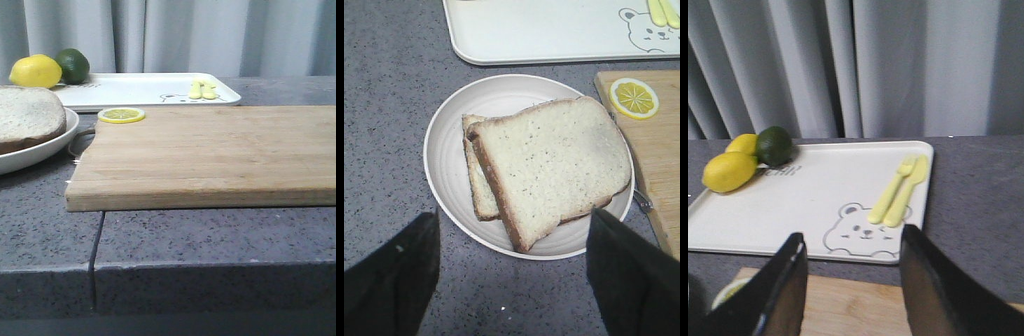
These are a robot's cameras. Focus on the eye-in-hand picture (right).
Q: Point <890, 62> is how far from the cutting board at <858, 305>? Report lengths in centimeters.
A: 41.0
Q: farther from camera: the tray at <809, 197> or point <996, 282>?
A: tray at <809, 197>
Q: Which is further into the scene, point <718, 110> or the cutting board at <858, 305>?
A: point <718, 110>
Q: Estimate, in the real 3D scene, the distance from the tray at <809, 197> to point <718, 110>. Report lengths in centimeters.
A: 37.9
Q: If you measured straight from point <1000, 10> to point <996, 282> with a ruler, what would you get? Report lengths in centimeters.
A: 37.2
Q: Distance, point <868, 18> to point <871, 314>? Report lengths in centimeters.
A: 43.0
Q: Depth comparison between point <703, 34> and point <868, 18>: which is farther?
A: point <703, 34>
